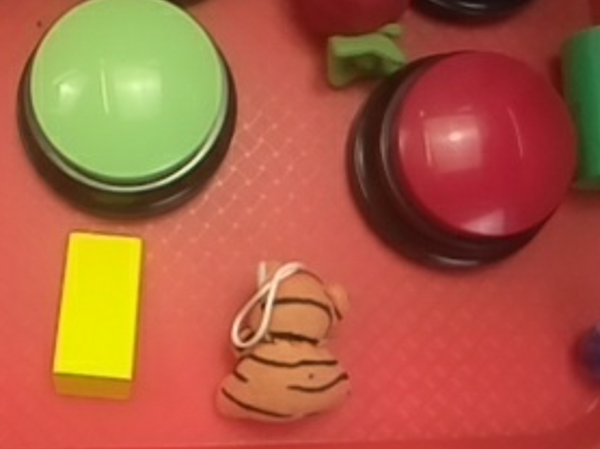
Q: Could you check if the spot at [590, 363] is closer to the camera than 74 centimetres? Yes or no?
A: Yes
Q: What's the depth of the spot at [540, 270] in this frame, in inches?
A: Approximately 13.2 inches
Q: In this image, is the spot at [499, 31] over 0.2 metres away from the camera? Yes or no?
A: Yes
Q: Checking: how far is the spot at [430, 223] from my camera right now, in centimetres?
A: Approximately 30.0 centimetres
